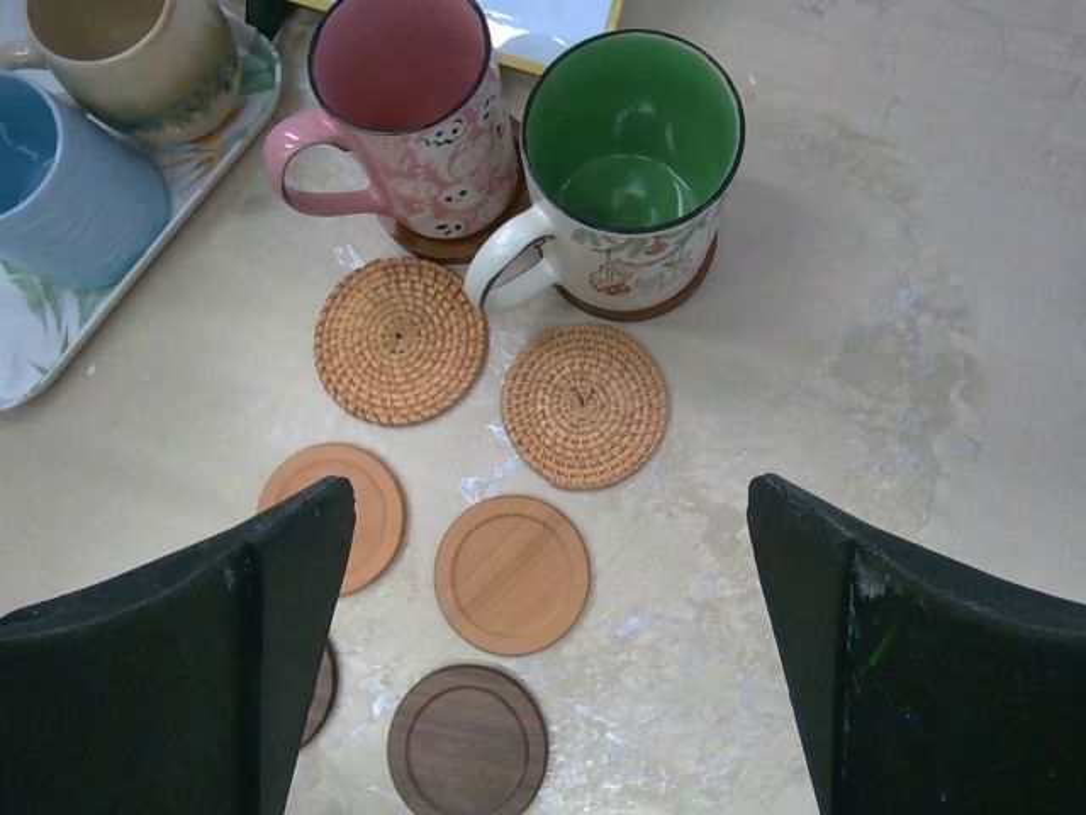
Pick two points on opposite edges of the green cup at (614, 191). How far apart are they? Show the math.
Real span: about 14.6 cm
Edges: (576, 303), (669, 35)
Span in pixels = sqrt((669 - 576)^2 + (303 - 35)^2) = 284 px
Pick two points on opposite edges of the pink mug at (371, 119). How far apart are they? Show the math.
Real span: about 10.7 cm
Edges: (287, 119), (508, 119)
Span in pixels = 508 - 287 = 221 px
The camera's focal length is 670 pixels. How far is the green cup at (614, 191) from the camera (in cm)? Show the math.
Distance = focal length * real span / span in pixels = 670 * 14.6 / 284 = 34.4 cm
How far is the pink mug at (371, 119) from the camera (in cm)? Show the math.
Distance = focal length * real span / span in pixels = 670 * 10.7 / 221 = 32.4 cm
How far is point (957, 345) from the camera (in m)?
0.40
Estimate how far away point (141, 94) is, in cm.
37.1
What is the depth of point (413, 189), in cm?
34.6
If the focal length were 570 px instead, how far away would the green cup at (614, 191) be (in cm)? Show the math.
Distance = focal length * real span / span in pixels = 570 * 14.6 / 284 = 29.3 cm
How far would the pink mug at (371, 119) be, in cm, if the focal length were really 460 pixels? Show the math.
Distance = focal length * real span / span in pixels = 460 * 10.7 / 221 = 22.3 cm
